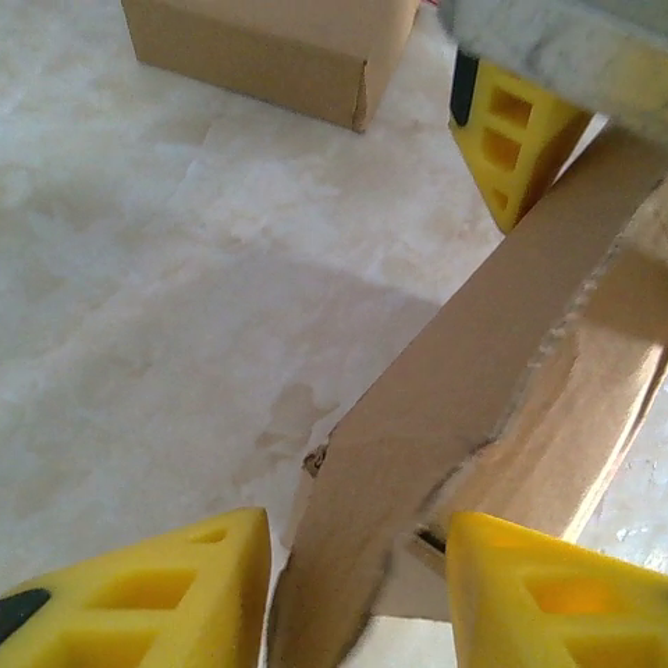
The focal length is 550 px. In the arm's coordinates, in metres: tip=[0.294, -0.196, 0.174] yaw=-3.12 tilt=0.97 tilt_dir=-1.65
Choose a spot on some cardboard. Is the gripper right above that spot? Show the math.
Cardboard: at (317, 59)
Spot straight below the gripper: (358, 538)
Error right in the picture ≈ -0.009 m
Error up in the picture ≈ 0.282 m
Picture right, in the arm's axes = (cos(yaw), sin(yaw)) = (cos(-3.12), sin(-3.12)) = (-1.000, -0.022)
Picture up, in the arm's axes = (-sin(yaw), cos(yaw)) = (0.022, -1.000)
Move = error right × picture right + error up × picture up = -0.009 × (-1.000, -0.022) + 0.282 × (0.022, -1.000) = (0.015, -0.282) m
Target = tip + move = (0.294, -0.196) + (0.015, -0.282) = (0.309, -0.478) m
Distance to move = √(0.015² + (-0.282)²) = 0.282 m
Lined up (within 0.02 m)? 0.282 ≥ 0.02, so no
